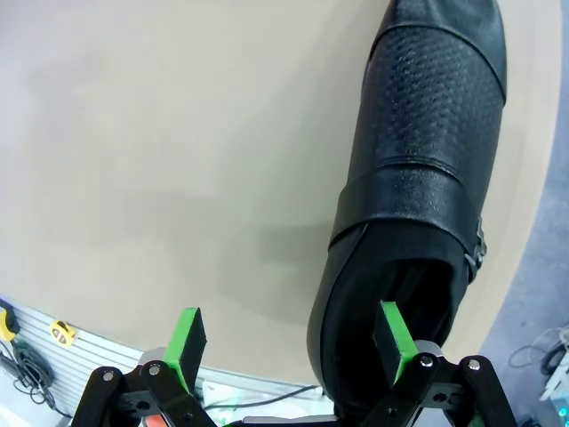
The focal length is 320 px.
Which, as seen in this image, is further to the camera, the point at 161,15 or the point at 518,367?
the point at 518,367

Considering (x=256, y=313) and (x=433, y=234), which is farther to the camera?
(x=256, y=313)

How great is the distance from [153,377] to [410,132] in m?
0.135

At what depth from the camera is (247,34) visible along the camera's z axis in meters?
0.178

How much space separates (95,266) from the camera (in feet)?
0.862

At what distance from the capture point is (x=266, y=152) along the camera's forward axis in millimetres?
205

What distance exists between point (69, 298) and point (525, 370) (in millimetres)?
2107

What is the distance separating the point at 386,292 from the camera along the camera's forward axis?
0.131 metres

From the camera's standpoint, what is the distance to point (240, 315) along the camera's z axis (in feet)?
0.841

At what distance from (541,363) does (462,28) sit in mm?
2095

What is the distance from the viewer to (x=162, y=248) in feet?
0.798

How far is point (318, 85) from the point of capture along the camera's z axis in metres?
0.185

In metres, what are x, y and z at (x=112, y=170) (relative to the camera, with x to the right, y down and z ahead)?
(-0.133, -0.037, 0.224)

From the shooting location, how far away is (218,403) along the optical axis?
48.2 cm

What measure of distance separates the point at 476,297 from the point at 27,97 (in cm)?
42.4

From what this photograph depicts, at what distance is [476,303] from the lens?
0.738 feet

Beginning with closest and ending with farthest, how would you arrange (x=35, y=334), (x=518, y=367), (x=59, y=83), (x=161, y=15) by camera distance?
(x=161, y=15) → (x=59, y=83) → (x=35, y=334) → (x=518, y=367)

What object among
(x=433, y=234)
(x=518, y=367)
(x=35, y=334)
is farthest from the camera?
(x=518, y=367)

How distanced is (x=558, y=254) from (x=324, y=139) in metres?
1.550

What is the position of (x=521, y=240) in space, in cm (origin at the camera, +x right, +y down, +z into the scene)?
(18.2, 1.7, 20.1)

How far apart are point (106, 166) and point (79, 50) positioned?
0.099m

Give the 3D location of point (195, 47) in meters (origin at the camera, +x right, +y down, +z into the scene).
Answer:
(-0.058, -0.111, 0.185)
